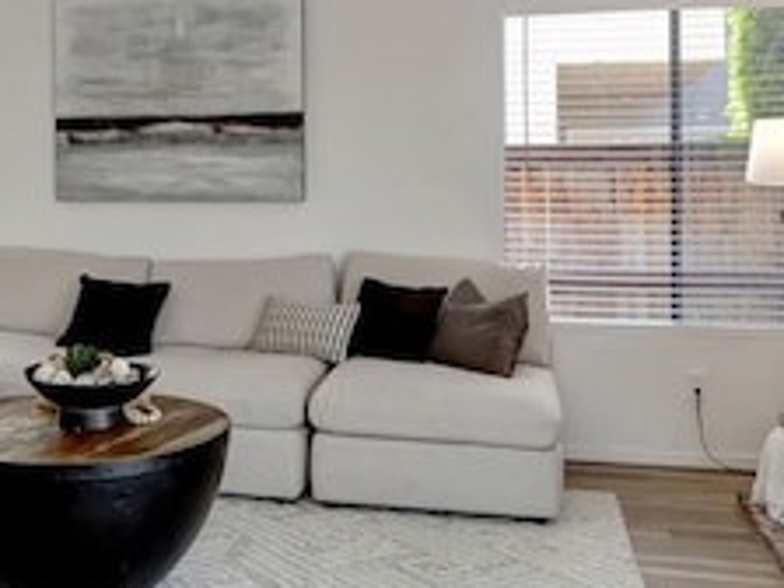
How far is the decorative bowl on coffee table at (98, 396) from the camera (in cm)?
341.4
